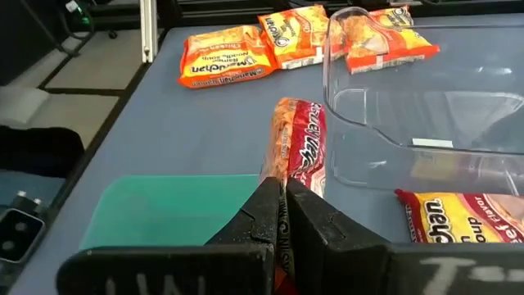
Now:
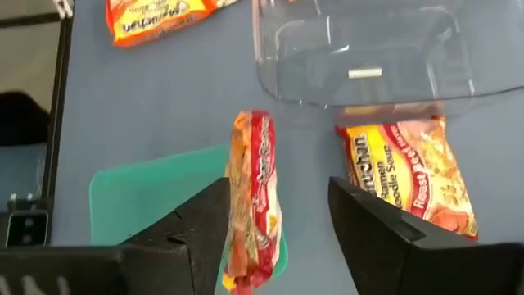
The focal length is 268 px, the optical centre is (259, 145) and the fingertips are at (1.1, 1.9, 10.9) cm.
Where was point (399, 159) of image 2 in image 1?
[492, 236]
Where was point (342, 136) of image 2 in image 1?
[407, 201]
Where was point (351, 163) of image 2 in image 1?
[422, 234]
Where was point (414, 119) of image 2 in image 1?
[506, 194]
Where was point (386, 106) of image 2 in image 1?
[466, 169]
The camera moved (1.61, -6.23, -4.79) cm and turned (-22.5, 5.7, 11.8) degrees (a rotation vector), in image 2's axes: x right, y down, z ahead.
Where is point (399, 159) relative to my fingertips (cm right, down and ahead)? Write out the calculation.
Same point in image 1: (492, 236)
Lens distortion: small
Without the rotation = (492, 236) rotated by (22.5, -5.7, -11.8) degrees = (447, 84)
Shift in y = 84 - 159 = -75 px
Pixels from centre = 84 - 145 = -61 px
Depth = (focal length * move down - pixels from centre * move ahead) / shift = (268 * (-6.23) - (-61) * (-4.79)) / (-75) = (-1669.64 - 292.19) / (-75) = -1961.83 / (-75) = 26.2 cm
Right of the camera = (x - centre x) * depth / focal length = (399 - 259) * 26.2 / 268 = 13.7 cm
Down from the camera = (y - centre y) * depth / focal length = (159 - 145) * 26.2 / 268 = 1.4 cm
Offset = (right, down, depth) - fingertips = (13.7, 1.4, 26.2) - (1.1, 1.9, 10.9) = (12.6, -0.5, 15.3) cm
Between the fingers? no
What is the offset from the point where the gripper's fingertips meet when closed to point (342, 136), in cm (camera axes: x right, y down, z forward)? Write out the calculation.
Same point in image 1: (407, 201)
Lens distortion: small
Without the rotation = (407, 201) rotated by (22.5, -5.7, -11.8) degrees = (373, 67)
Shift in y = 67 - 136 = -69 px
Pixels from centre = 67 - 145 = -78 px
Depth = (focal length * move down - pixels from centre * move ahead) / shift = (268 * (-6.23) - (-78) * (-4.79)) / (-69) = (-1669.64 - 373.62) / (-69) = -2043.26 / (-69) = 29.6 cm
Right of the camera = (x - centre x) * depth / focal length = (342 - 259) * 29.6 / 268 = 9.2 cm
Down from the camera = (y - centre y) * depth / focal length = (136 - 145) * 29.6 / 268 = -1.0 cm
Offset = (right, down, depth) - fingertips = (9.2, -1.0, 29.6) - (1.1, 1.9, 10.9) = (8.1, -2.9, 18.7) cm
Between the fingers? no
